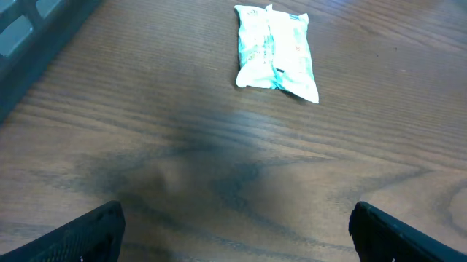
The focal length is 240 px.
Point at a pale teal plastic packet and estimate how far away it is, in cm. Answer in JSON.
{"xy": [274, 54], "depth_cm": 23.7}
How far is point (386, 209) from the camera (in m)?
0.215
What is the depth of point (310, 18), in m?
0.294
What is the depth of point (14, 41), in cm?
14.7
